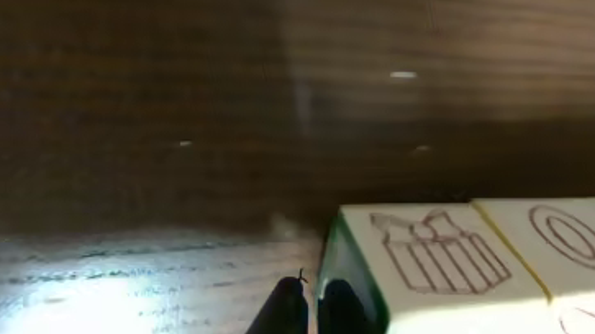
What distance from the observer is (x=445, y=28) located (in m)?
0.10

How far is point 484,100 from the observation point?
11.6 centimetres

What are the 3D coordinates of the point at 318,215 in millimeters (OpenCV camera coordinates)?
(4, 10, 111)

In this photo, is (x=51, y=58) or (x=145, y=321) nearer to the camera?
(x=51, y=58)

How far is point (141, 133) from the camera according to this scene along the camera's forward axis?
0.09 metres

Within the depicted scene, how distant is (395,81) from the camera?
0.344ft

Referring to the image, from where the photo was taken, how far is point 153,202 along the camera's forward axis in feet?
0.31

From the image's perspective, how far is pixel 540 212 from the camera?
0.12 m

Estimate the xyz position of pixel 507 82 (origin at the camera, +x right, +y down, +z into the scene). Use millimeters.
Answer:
(47, -19, 116)

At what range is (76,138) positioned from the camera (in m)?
0.09

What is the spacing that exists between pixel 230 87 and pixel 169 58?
1.2 centimetres

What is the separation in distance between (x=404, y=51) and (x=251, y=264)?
0.05m

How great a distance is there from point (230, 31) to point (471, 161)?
0.212 feet

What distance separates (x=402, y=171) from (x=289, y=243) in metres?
0.03

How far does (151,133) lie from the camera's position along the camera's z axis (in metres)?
0.09

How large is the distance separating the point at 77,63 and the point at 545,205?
0.333 feet

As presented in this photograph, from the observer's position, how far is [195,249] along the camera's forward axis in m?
0.10

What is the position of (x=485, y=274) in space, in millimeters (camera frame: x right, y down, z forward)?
(34, 19, 97)

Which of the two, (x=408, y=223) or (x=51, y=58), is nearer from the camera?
(x=51, y=58)

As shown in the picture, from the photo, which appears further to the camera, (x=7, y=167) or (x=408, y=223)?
(x=408, y=223)

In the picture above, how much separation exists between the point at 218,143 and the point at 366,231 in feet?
0.11
